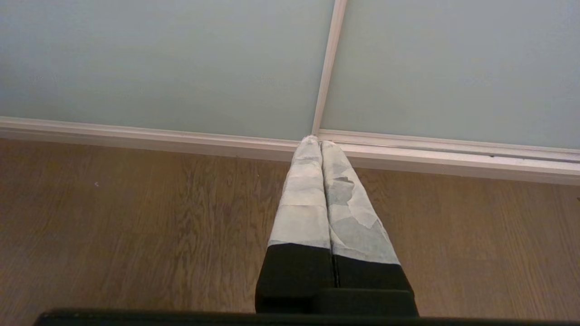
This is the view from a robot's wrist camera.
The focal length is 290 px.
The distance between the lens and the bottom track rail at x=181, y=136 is 72cm.
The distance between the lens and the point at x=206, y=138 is 72cm.
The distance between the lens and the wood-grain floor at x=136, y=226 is 68cm.
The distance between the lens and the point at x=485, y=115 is 56cm.
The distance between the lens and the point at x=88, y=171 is 74cm.
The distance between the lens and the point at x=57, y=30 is 46cm.
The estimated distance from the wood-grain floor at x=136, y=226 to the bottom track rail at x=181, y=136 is 24cm.
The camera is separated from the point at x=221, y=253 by 67cm.
